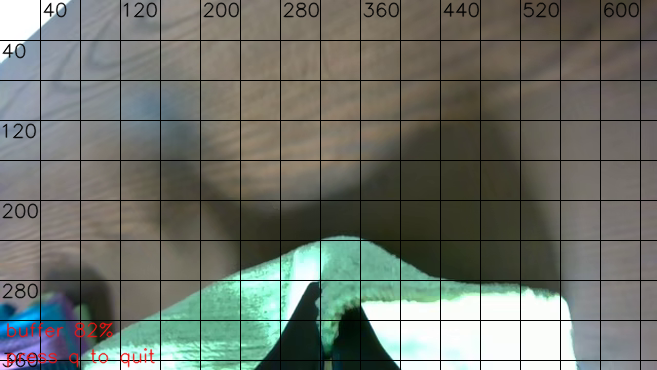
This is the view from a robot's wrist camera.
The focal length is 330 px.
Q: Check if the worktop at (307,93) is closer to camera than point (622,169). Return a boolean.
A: false
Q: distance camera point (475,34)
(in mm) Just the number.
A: 252
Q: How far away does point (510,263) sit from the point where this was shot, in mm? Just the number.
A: 246
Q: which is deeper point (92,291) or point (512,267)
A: point (92,291)
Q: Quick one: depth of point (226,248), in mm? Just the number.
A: 360
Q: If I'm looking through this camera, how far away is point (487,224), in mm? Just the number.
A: 252
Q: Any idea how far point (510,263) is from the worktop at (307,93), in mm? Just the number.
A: 223
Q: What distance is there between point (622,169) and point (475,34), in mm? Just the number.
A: 137
